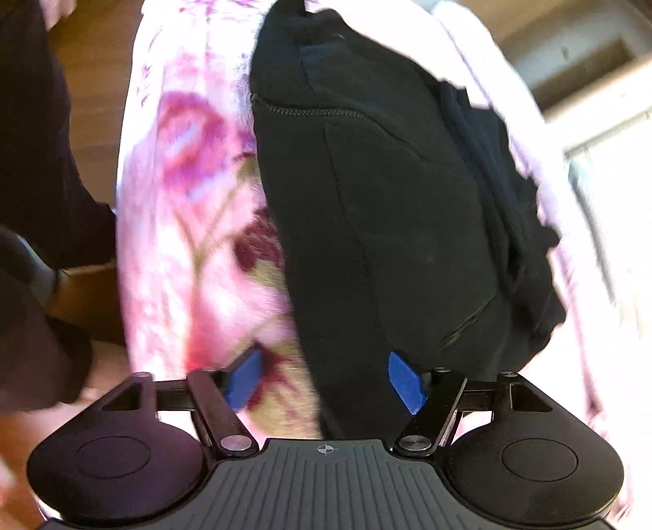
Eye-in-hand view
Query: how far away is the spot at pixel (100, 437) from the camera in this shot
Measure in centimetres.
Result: Approximately 4.7 centimetres
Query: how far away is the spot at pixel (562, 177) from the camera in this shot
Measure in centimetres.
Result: Approximately 58.4 centimetres
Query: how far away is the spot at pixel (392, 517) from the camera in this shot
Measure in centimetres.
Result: Approximately 3.8 centimetres
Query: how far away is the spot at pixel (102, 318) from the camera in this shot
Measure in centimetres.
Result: Approximately 47.3 centimetres
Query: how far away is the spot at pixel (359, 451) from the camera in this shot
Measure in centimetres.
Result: Approximately 5.5 centimetres
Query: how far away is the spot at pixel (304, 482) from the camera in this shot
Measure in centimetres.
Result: Approximately 4.7 centimetres
